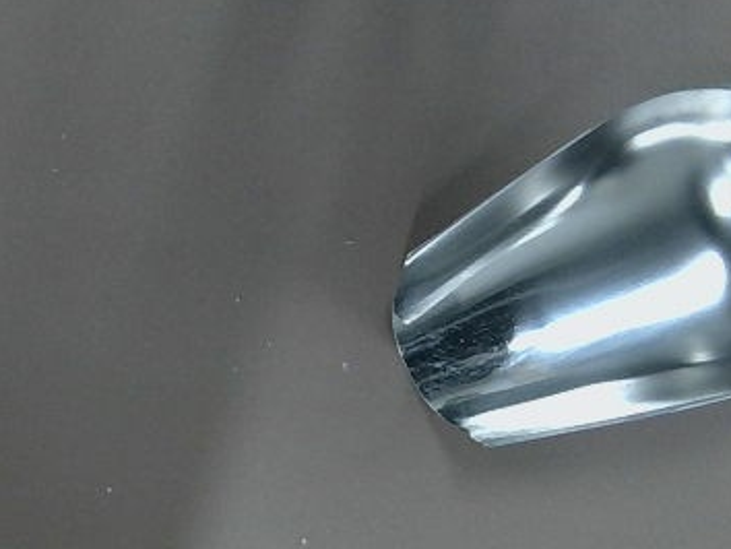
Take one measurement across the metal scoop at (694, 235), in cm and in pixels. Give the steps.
True span: about 10.1 cm
Edge pixels: (666, 96), (727, 400)
Apparent span = sqrt((727 - 666)^2 + (400 - 96)^2) = 310 px
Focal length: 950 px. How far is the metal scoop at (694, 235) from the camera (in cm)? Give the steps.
Depth = focal length * true span / apparent span = 950 * 10.1 / 310 = 31.0 cm
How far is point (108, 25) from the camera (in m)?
0.330
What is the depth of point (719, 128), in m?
0.305
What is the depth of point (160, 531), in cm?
33.2
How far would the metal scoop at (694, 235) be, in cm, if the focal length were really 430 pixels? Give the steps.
Depth = focal length * true span / apparent span = 430 * 10.1 / 310 = 14.0 cm
